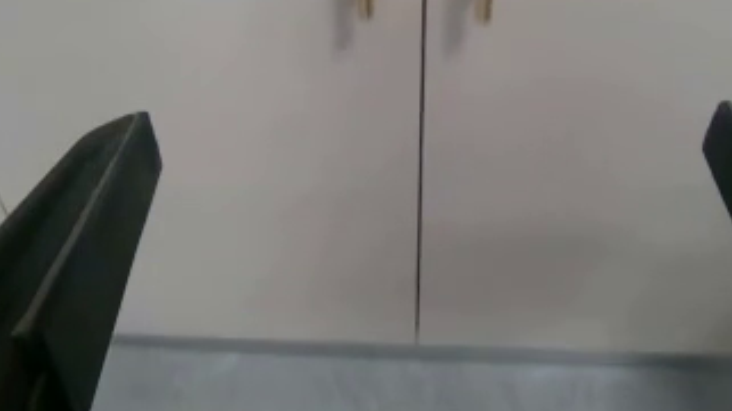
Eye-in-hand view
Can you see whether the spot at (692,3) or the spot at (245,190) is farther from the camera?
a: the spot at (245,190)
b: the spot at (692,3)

a

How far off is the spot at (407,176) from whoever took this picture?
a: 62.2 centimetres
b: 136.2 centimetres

a

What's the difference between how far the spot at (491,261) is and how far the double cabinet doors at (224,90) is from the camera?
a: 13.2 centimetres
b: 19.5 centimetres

a

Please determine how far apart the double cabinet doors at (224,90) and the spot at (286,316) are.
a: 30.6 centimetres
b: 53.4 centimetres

a

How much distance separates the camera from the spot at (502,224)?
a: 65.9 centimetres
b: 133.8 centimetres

a

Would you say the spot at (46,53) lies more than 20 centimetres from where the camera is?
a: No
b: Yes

b

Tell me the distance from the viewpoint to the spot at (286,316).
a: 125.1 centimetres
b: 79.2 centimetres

b

